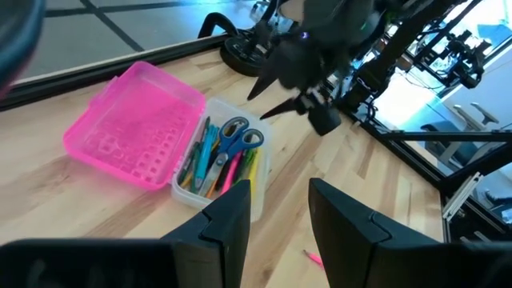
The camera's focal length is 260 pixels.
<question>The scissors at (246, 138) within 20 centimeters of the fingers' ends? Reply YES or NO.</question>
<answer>NO</answer>
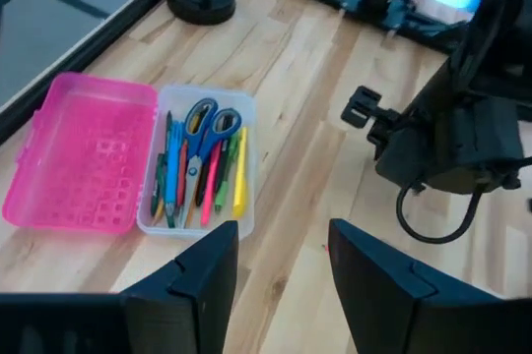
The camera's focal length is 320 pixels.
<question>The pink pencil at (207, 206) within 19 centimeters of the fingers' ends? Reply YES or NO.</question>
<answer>NO</answer>
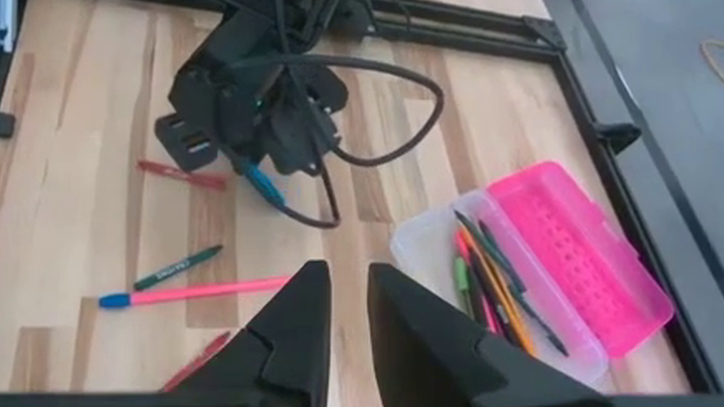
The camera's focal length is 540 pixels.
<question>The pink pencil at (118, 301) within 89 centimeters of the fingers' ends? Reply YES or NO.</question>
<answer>YES</answer>
